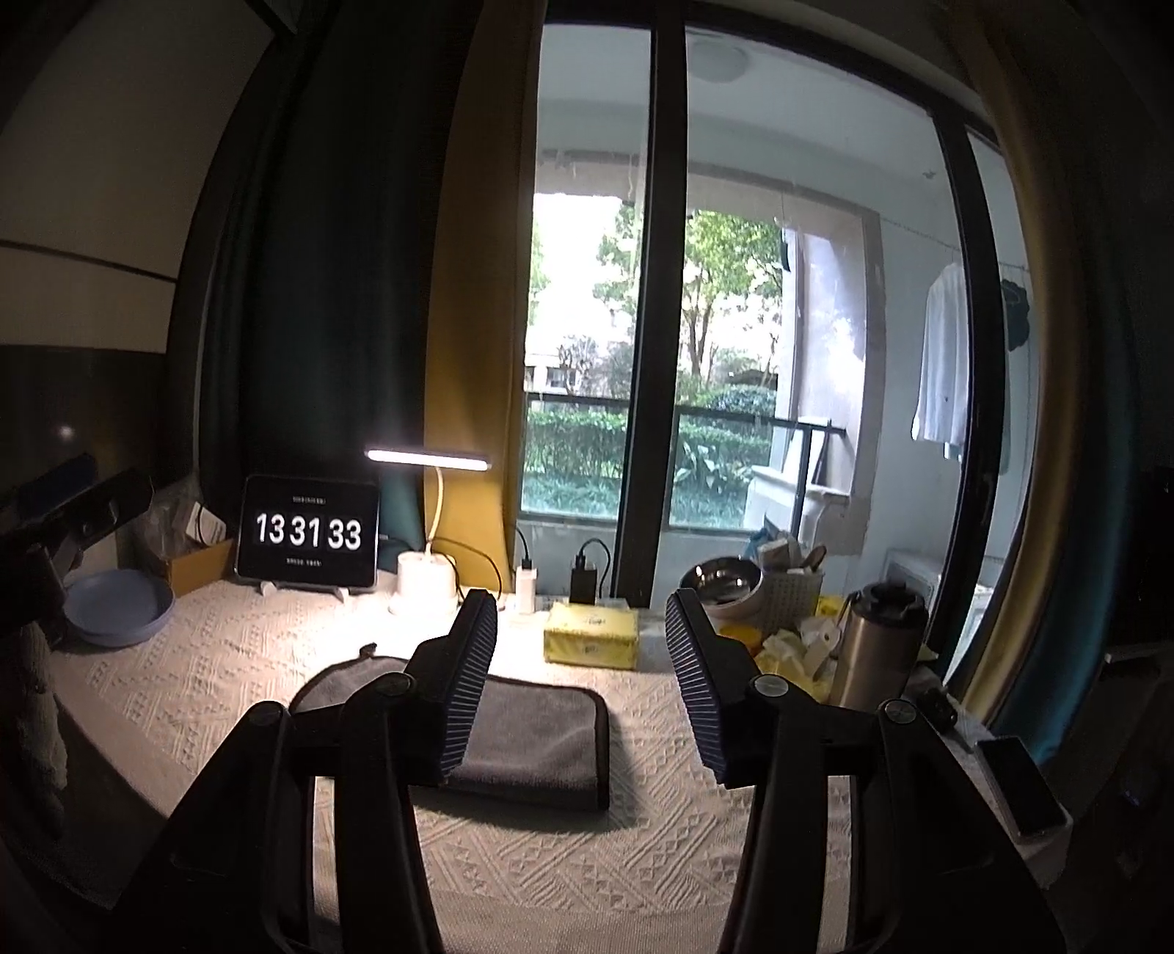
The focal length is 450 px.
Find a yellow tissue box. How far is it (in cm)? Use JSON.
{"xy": [580, 634], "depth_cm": 53.8}
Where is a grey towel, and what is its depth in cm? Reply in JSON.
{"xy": [536, 740], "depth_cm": 37.6}
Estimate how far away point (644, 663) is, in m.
0.559
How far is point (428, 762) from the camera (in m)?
0.068
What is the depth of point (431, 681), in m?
0.083
